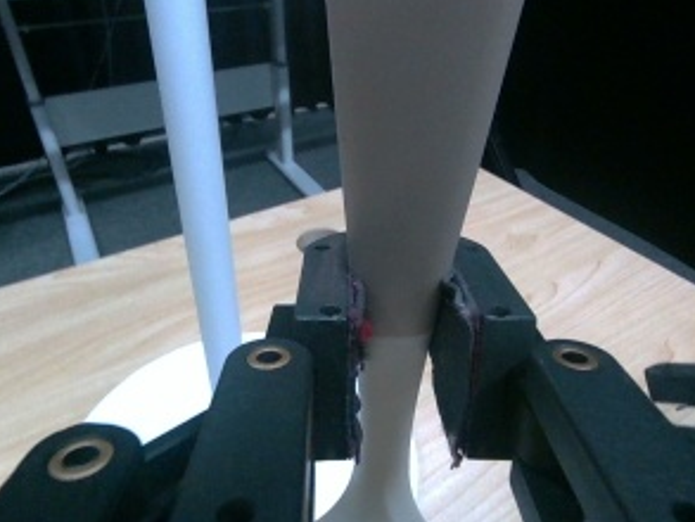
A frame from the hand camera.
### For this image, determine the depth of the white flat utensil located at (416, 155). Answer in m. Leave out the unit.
0.066

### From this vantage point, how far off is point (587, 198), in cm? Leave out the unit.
159.0

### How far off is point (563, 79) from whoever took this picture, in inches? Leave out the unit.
60.5

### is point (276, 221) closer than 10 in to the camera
no

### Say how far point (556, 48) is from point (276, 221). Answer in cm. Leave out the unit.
134.4

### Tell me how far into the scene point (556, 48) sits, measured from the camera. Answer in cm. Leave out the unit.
152.6

